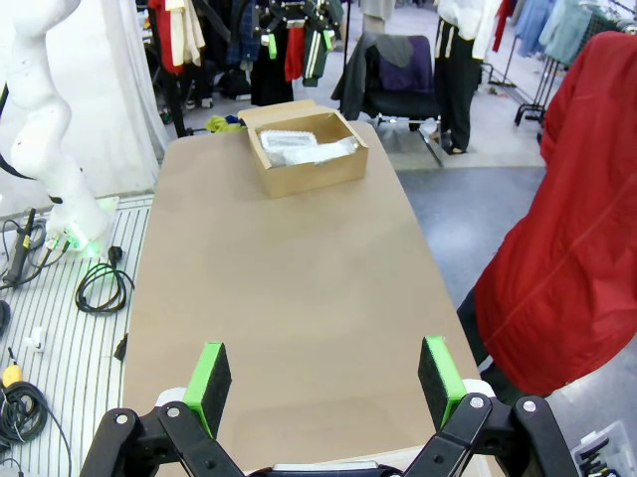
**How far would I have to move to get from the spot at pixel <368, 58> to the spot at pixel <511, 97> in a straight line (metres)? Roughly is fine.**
The distance from the spot at pixel <368, 58> to the spot at pixel <511, 97> is 2.13 m.

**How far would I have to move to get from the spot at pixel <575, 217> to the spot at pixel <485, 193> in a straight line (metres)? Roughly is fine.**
The distance from the spot at pixel <575, 217> to the spot at pixel <485, 193> is 1.96 m.

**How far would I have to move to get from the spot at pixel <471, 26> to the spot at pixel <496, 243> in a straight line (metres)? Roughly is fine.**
The distance from the spot at pixel <471, 26> to the spot at pixel <496, 243> is 1.38 m.

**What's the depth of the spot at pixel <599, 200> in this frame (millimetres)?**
The distance between the lens and the spot at pixel <599, 200> is 408 mm.

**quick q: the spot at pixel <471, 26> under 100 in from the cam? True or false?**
True.

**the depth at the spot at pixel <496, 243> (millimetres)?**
The camera sees the spot at pixel <496, 243> at a depth of 1968 mm.

